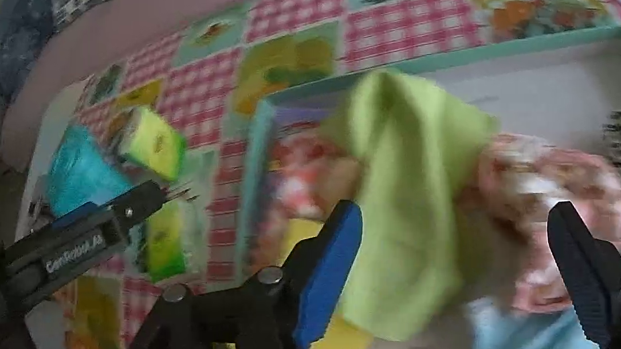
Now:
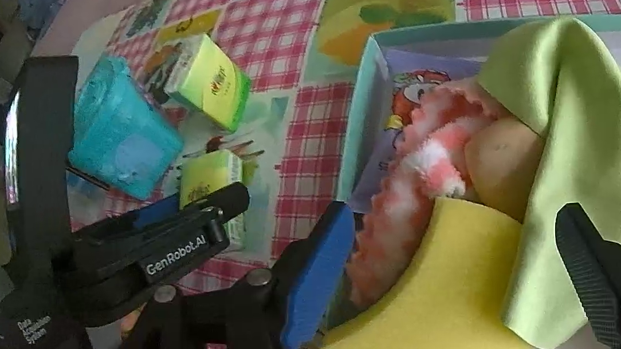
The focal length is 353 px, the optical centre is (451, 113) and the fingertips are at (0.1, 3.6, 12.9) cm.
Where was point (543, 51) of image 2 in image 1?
[365, 98]
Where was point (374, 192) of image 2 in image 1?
[261, 220]
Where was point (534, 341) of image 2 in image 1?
[370, 328]
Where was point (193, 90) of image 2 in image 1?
[139, 151]
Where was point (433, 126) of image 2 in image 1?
[299, 165]
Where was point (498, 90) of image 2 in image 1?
[333, 134]
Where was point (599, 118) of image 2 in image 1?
[411, 148]
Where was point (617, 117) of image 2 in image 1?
[422, 146]
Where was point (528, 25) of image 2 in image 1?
[364, 76]
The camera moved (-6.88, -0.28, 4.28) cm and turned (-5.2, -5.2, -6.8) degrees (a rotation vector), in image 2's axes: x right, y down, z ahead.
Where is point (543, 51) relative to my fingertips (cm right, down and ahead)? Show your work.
Match in image 1: (365, 98)
Lens distortion: small
Without the rotation = (365, 98) rotated by (5.2, 5.2, 6.8) degrees = (402, 58)
Disparity in x = 402 - 543 = -141 px
Pixels from centre = 402 - 451 = -49 px
Depth = (focal length * move right - pixels from centre * move ahead) / disparity = (353 * (-6.88) - (-49) * 4.28) / (-141) = (-2428.64 - (-209.72)) / (-141) = -2218.92 / (-141) = 15.7 cm
Right of the camera ~ 4.2 cm
Down from the camera ~ -2.9 cm
Offset = (right, down, depth) - fingertips = (4.2, -2.9, 15.7) - (0.1, 3.6, 12.9) = (4.1, -6.5, 2.8) cm
Between the fingers? no
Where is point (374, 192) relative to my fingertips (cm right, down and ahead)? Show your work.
Match in image 1: (261, 220)
Lens distortion: too large to triangulate
Depth ~ 16.6 cm
Right of the camera = (x - centre x) * depth / focal length = (374 - 451) * 16.6 / 353 = -3.6 cm
Down from the camera = (y - centre y) * depth / focal length = (192 - 113) * 16.6 / 353 = 3.7 cm
Offset = (right, down, depth) - fingertips = (-3.6, 3.7, 16.6) - (0.1, 3.6, 12.9) = (-3.7, 0.1, 3.7) cm
Between the fingers? no
